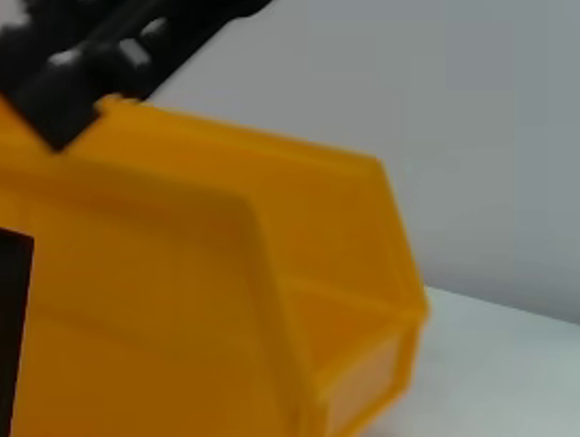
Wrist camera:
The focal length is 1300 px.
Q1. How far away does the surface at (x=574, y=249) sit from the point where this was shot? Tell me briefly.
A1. The surface at (x=574, y=249) is at a depth of 33.4 in.

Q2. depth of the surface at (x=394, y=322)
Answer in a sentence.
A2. In this image, the depth of the surface at (x=394, y=322) is roughly 21.3 in.

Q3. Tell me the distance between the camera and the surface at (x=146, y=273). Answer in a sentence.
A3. Along the camera's viewing axis, the surface at (x=146, y=273) is 18.0 in out.

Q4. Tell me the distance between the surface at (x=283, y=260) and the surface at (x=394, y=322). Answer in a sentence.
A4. The actual distance between the surface at (x=283, y=260) and the surface at (x=394, y=322) is close to 2.4 in.

